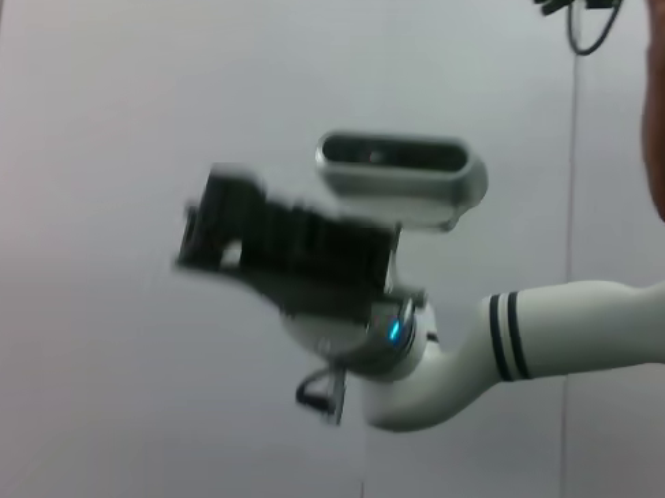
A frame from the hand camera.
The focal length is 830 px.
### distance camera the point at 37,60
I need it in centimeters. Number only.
78.6

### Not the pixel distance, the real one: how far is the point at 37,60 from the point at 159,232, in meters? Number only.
0.197

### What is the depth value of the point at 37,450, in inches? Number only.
29.7

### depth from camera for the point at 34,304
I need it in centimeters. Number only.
76.6

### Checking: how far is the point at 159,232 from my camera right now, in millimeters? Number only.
789

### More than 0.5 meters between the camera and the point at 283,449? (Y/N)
Y.

